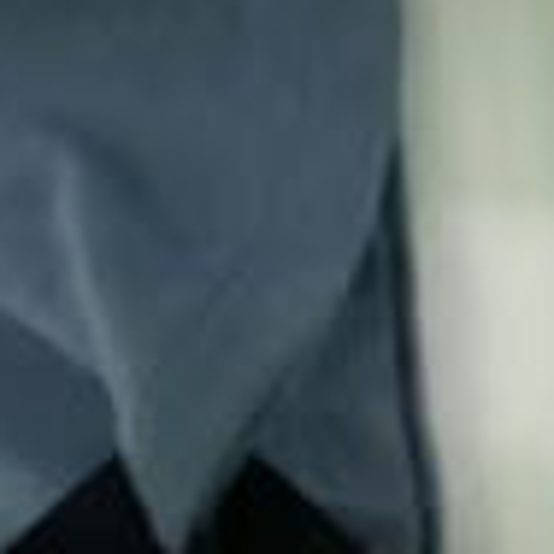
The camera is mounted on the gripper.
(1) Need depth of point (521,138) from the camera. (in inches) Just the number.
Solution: 7.6
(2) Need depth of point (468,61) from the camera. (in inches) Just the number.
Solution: 7.5
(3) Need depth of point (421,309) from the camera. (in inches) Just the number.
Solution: 8.4
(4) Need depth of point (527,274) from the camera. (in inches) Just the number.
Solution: 8.0
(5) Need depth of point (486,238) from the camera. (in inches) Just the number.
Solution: 8.0
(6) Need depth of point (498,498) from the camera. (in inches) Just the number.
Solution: 8.8
